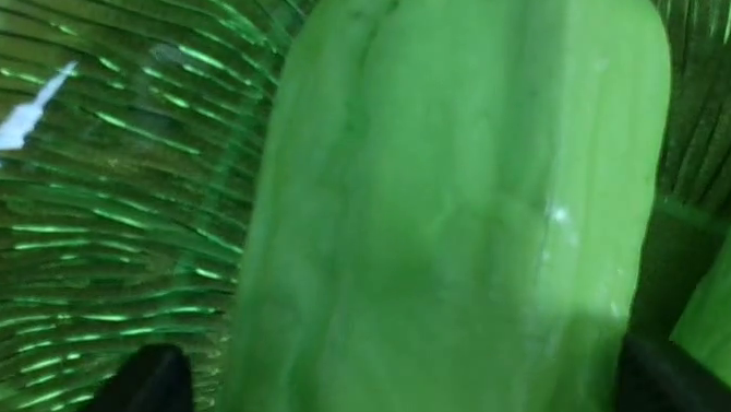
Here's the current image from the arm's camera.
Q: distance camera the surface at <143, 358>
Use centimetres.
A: around 11.1 centimetres
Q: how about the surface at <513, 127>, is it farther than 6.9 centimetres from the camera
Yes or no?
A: yes
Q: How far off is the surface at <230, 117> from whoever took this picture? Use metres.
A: around 0.159 metres
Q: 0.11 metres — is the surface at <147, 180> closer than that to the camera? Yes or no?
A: no
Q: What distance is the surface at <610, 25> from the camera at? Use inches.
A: around 4.2 inches
